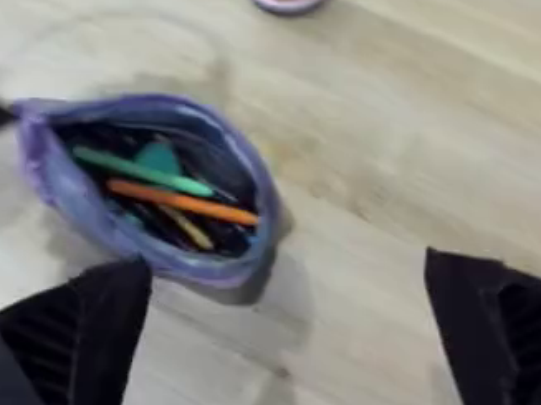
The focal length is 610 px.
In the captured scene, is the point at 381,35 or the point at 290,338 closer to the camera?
the point at 290,338

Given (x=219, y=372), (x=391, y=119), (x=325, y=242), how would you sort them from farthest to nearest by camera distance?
1. (x=391, y=119)
2. (x=325, y=242)
3. (x=219, y=372)

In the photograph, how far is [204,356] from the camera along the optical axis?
44.4 cm

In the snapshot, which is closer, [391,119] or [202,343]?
[202,343]

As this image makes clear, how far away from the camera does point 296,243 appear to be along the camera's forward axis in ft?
1.551

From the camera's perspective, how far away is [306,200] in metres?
0.485

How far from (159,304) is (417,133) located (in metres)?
0.251

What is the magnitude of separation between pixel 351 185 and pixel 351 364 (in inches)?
5.56

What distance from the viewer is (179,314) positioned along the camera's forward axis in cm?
45.6

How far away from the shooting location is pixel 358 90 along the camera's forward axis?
51.8 centimetres

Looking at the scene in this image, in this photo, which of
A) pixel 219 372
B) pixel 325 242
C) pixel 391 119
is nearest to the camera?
pixel 219 372

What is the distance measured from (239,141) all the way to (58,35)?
25.6 cm

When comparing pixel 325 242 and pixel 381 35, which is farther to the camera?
pixel 381 35

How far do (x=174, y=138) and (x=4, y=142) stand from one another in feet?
0.520

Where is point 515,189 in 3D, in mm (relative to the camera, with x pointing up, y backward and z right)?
(11, -482, 197)

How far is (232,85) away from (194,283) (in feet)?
0.577

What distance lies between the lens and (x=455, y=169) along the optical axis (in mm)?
490

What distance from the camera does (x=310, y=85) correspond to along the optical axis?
52.2cm

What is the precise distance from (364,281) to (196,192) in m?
0.145

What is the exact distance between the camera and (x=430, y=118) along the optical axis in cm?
50.7

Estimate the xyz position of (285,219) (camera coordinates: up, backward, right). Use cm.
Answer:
(-1.3, -48.0, 1.2)

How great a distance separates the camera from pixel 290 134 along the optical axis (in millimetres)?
506

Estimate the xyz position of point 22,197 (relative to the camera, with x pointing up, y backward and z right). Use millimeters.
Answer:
(4, -494, -200)
